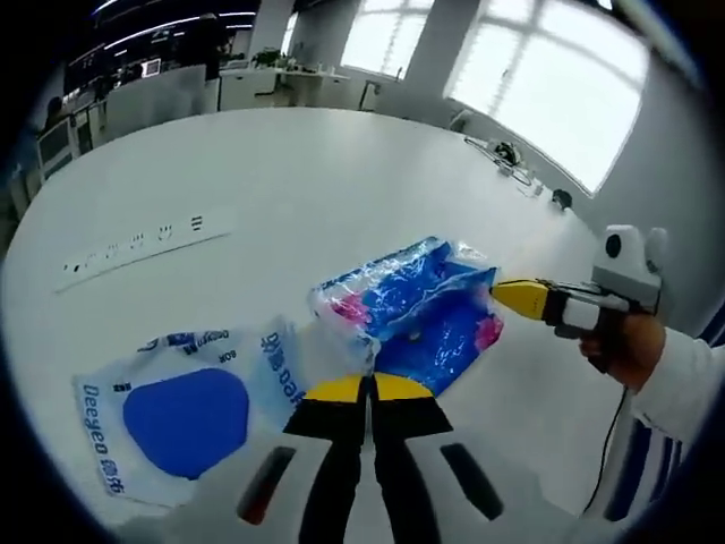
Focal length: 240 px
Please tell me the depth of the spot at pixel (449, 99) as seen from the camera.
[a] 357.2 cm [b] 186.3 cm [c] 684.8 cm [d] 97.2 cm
b
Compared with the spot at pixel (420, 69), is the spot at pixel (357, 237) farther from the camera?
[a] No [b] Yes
a
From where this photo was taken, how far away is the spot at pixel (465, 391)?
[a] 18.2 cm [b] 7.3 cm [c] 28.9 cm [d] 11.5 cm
a
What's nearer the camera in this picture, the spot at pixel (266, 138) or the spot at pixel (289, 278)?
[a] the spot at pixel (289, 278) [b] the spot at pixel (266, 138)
a
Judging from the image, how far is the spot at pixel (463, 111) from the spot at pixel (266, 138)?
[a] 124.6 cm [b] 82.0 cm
a
